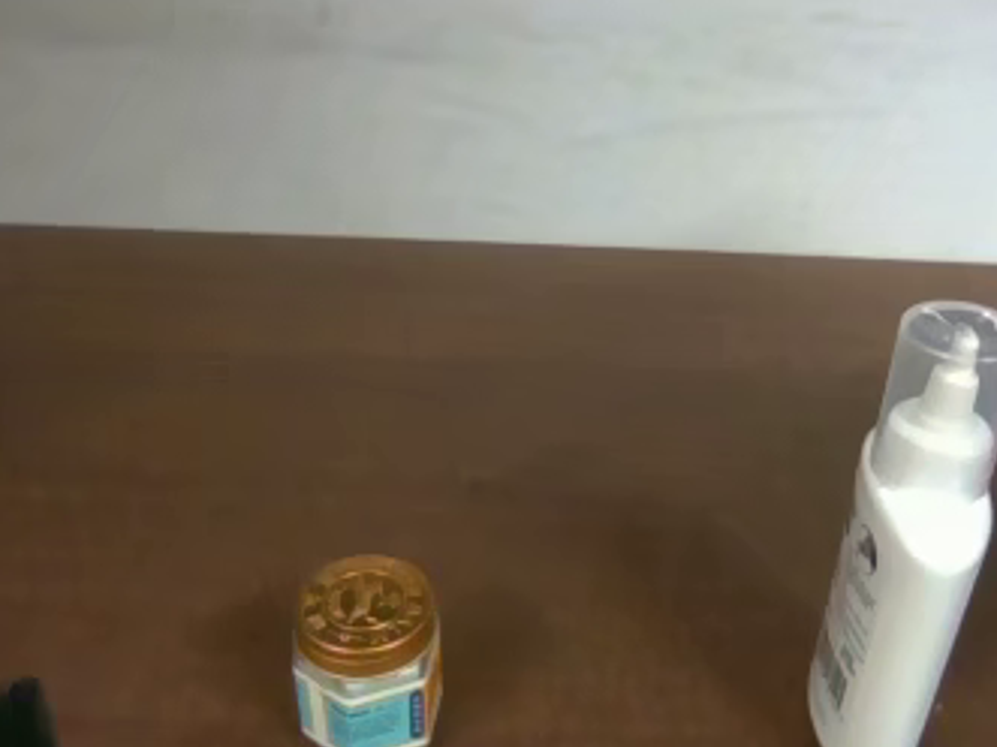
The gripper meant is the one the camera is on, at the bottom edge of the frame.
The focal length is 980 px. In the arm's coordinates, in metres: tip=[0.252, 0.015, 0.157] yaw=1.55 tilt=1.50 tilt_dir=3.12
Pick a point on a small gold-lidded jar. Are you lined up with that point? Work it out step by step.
Small gold-lidded jar: pixel (368, 682)
Where the gripper would land if lowered straight down: below the picture
Gap right in the picture: about -0.044 m
Gap up in the picture: about 0.123 m
Picture right, in the arm's axes = (cos(yaw), sin(yaw)) = (cos(1.55), sin(1.55)) = (0.021, 1.000)
Picture up, in the arm's axes = (-sin(yaw), cos(yaw)) = (-1.000, 0.021)
Move = gap right * picture right + gap up * picture up = -0.044 * (0.021, 1.000) + 0.123 * (-1.000, 0.021) = (-0.124, -0.041) m
Goal = tip + move = (0.252, 0.015) + (-0.124, -0.041) = (0.128, -0.026) m
Distance to move = sqrt((-0.124)^2 + (-0.041)^2) = 0.131 m
Lined up (within 0.02 m)? 0.131 >= 0.02, so no
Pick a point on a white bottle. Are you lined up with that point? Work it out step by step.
White bottle: pixel (923, 516)
Where the gripper would land if lowered straight down: below the picture
Gap right in the picture: about 0.094 m
Gap up in the picture: about 0.124 m
Picture right, in the arm's axes = (cos(yaw), sin(yaw)) = (cos(1.55), sin(1.55)) = (0.021, 1.000)
Picture up, in the arm's axes = (-sin(yaw), cos(yaw)) = (-1.000, 0.021)
Move = gap right * picture right + gap up * picture up = 0.094 * (0.021, 1.000) + 0.124 * (-1.000, 0.021) = (-0.122, 0.097) m
Goal = tip + move = (0.252, 0.015) + (-0.122, 0.097) = (0.130, 0.112) m
Distance to move = sqrt((-0.122)^2 + 0.097^2) = 0.156 m
Lined up (within 0.02 m)? 0.156 >= 0.02, so no
